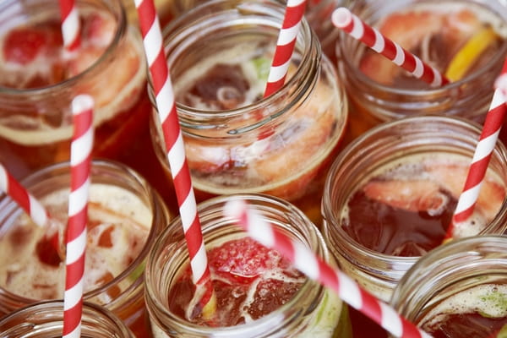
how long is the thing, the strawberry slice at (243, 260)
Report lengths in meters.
Roughly 0.029m.
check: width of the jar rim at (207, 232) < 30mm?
No.
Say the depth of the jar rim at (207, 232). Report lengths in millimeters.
486mm or so.
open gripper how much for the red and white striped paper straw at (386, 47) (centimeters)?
0.7cm, roughly.
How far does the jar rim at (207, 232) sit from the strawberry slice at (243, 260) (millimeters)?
Straight line: 19mm.
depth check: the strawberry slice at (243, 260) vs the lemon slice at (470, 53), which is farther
It would be the lemon slice.
